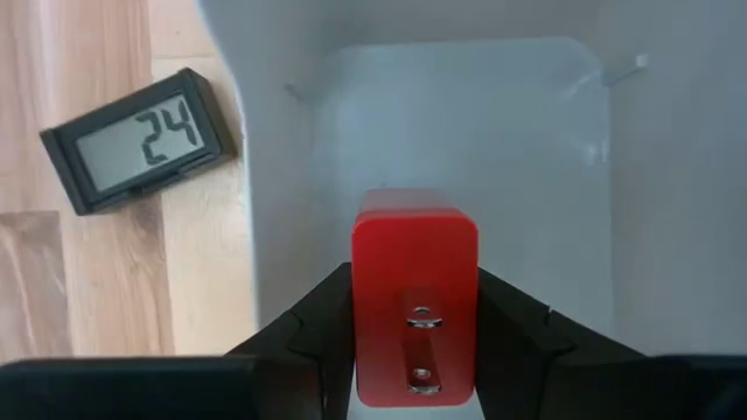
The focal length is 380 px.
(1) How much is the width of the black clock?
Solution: approx. 3.7 cm
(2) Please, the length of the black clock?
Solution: approx. 6.5 cm
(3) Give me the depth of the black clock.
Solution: approx. 14.6 cm
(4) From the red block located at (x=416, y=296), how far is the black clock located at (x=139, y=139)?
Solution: approx. 12.7 cm
